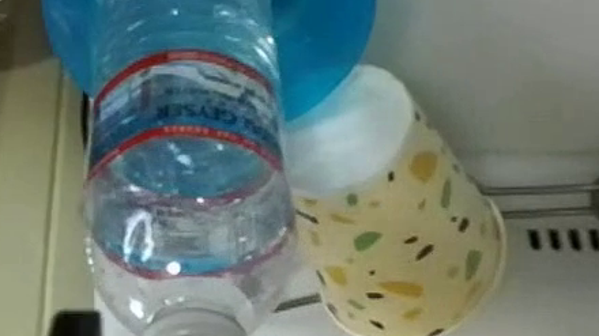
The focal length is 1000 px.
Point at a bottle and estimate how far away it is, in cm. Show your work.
Position in the image: (191, 246)
Edges: (90, 165), (281, 145)
Span in the image = √((281 − 90)² + (165 − 145)²) = 192 px
Real span ≈ 5.5 cm
Depth = focal length × real span / span in the image = 1000 × 5.5 / 192 = 28.6 cm
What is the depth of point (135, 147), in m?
0.278
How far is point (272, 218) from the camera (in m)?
0.275
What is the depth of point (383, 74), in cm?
38.4
